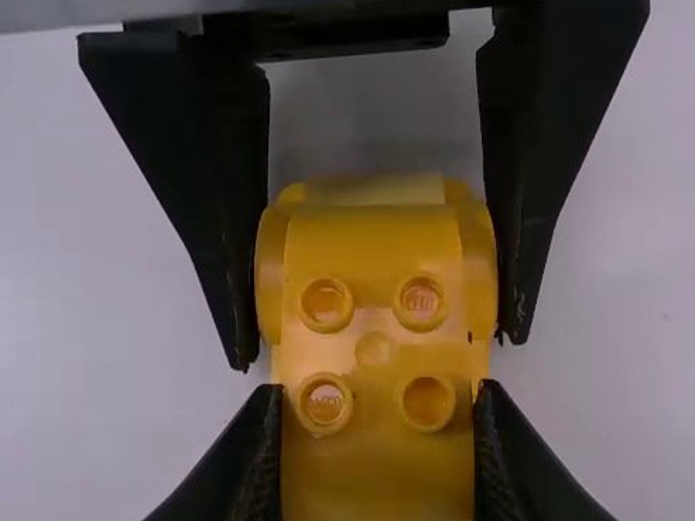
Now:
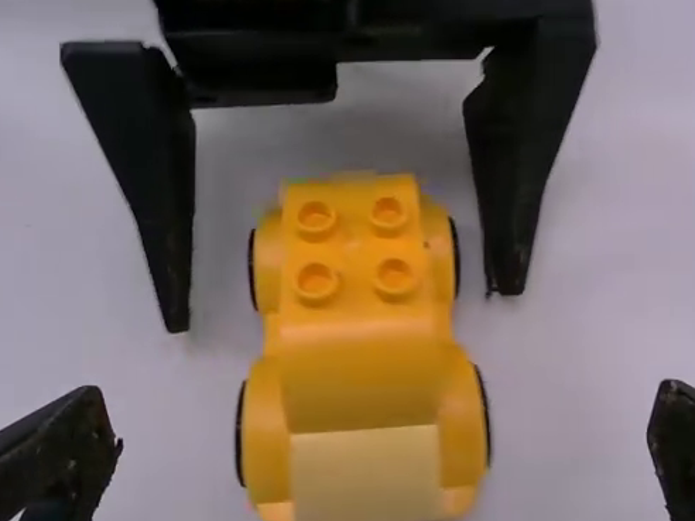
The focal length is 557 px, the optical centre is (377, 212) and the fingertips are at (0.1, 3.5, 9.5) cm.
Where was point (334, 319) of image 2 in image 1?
[349, 455]
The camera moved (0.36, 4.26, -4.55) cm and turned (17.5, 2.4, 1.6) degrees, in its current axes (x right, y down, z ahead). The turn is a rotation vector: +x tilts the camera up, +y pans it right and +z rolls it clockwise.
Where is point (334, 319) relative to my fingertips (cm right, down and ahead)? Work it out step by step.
Match in image 1: (349, 455)
Lens distortion: small
With the camera's turn undone = (349, 455) rotated by (-17.5, -2.4, -1.6) degrees = (328, 700)
Disparity in y = 700 − 319 = 381 px
Pixels from centre = 700 − 212 = 488 px
Depth = (focal length × move down − pixels from centre × move ahead) ÷ disparity = (557 × 4.26 − 488 × (-4.55)) ÷ 381 = (2372.82 − (-2220.4)) ÷ 381 = 4593.22 ÷ 381 = 12.1 cm
Right of the camera = (x − centre x) × depth ÷ focal length = (334 − 377) × 12.1 ÷ 557 = -0.9 cm
Down from the camera = (y − centre y) × depth ÷ focal length = (319 − 212) × 12.1 ÷ 557 = 2.3 cm
Offset = (right, down, depth) − fingertips = (-0.9, 2.3, 12.1) − (0.1, 3.5, 9.5) = (-1.0, -1.2, 2.6) cm
Would closing now pinch that exact spot? no
